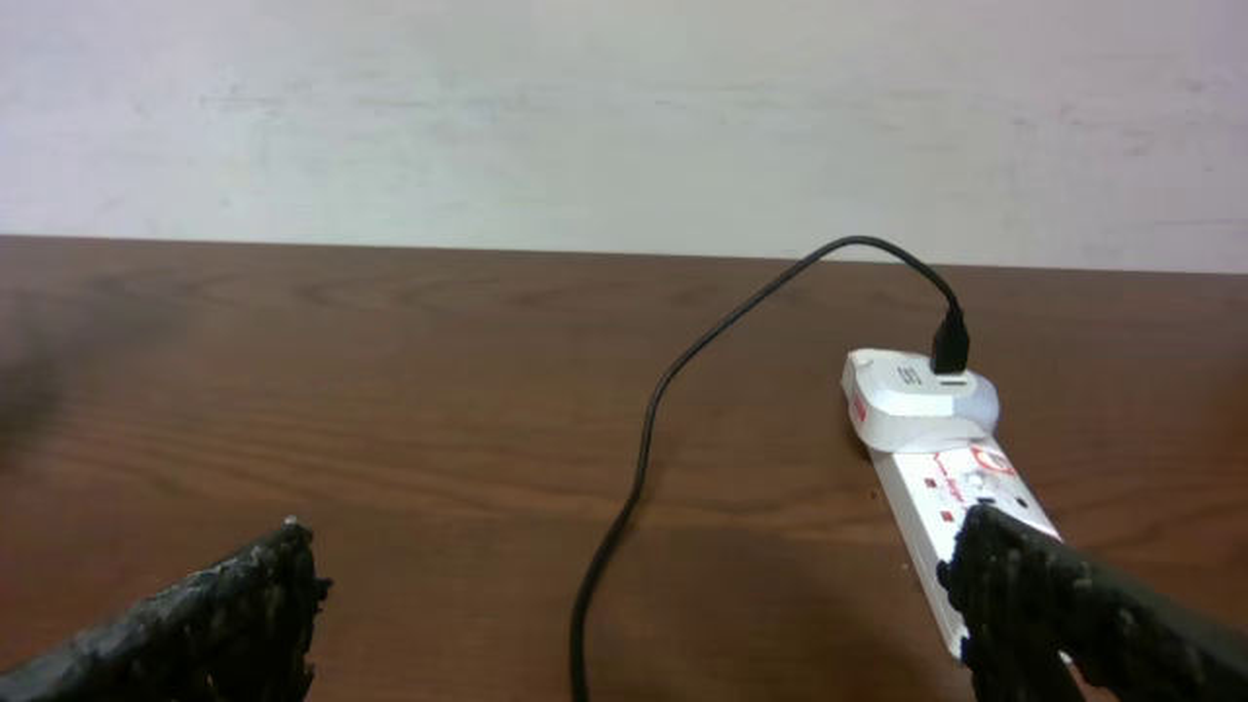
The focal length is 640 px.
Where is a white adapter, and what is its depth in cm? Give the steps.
Location: (925, 412)
Edge pixels: (891, 510), (1008, 460)
Size in pixels = √((1008 - 891)² + (510 - 460)²) = 127 px
True size ≈ 6.8 cm
Distance = focal length × true size / size in pixels = 640 × 6.8 / 127 = 34.3 cm
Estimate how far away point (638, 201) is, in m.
0.57
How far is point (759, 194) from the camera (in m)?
0.56
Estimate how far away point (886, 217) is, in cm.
55.5
